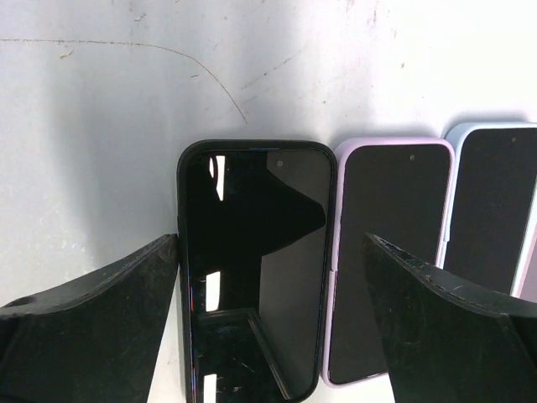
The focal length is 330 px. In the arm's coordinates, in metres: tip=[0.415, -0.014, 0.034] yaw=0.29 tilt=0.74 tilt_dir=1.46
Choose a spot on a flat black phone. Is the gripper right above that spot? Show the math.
Flat black phone: at (252, 253)
Going straight down, the gripper lands at: (260, 232)
Error right in the image: about -0.003 m
Error up in the image: about -0.011 m
Image right, in the arm's axes = (cos(yaw), sin(yaw)) = (cos(0.29), sin(0.29)) = (0.958, 0.286)
Image up, in the arm's axes = (-sin(yaw), cos(yaw)) = (-0.286, 0.958)
Move = error right * image right + error up * image up = -0.003 * (0.958, 0.286) + (-0.011) * (-0.286, 0.958) = (0.000, -0.011) m
New position = tip + move = (0.415, -0.014) + (0.000, -0.011) = (0.415, -0.025) m
Length of the move = sqrt(0.000^2 + (-0.011)^2) = 0.011 m
Lined up (within 0.02 m)? 0.011 < 0.02, so yes
